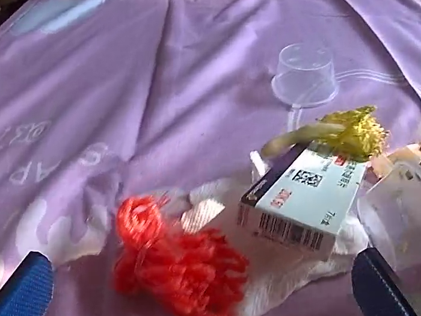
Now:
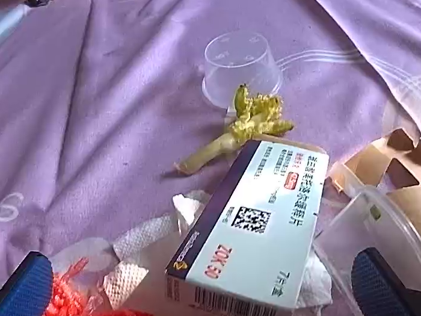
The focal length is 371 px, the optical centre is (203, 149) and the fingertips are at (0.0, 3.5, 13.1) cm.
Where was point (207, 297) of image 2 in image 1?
[270, 222]
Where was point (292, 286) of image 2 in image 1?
[336, 222]
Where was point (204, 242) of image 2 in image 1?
[271, 185]
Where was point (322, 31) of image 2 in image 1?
[374, 56]
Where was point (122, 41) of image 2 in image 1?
[200, 38]
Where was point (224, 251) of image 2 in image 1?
[286, 193]
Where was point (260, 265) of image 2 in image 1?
[313, 205]
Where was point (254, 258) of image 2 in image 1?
[309, 200]
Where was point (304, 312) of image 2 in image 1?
[345, 258]
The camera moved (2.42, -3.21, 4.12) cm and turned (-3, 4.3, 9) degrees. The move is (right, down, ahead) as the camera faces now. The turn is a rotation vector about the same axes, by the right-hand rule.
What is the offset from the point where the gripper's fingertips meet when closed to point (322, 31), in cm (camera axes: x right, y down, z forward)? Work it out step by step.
Same point in image 1: (374, 56)
Lens distortion: too large to triangulate
Depth: about 29.0 cm
Right of the camera: about 10.0 cm
Down from the camera: about -9.9 cm
Offset = (right, down, depth) - fingertips = (10.0, -9.9, 29.0) - (0.0, 3.5, 13.1) = (10.0, -13.4, 15.9) cm
Would the fingertips close on that exact spot? no
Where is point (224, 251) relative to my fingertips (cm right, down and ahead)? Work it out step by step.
Same point in image 1: (286, 193)
Lens distortion: small
With the camera's turn undone = (286, 193) rotated by (3, -4.3, -9) degrees = (261, 162)
Parallax in y = 162 - 251 = -89 px
Pixels from centre = 162 - 149 = 13 px
Depth = (focal length * move down - pixels from centre * move ahead) / parallax = (371 * (-3.21) - 13 * 4.12) / (-89) = (-1190.91 - 53.56) / (-89) = -1244.47 / (-89) = 14.0 cm
Right of the camera = (x - centre x) * depth / focal length = (224 - 203) * 14.0 / 371 = 0.8 cm
Down from the camera = (y - centre y) * depth / focal length = (251 - 149) * 14.0 / 371 = 3.8 cm
Offset = (right, down, depth) - fingertips = (0.8, 3.8, 14.0) - (0.0, 3.5, 13.1) = (0.8, 0.3, 0.9) cm
Would the fingertips close on that exact spot? maybe
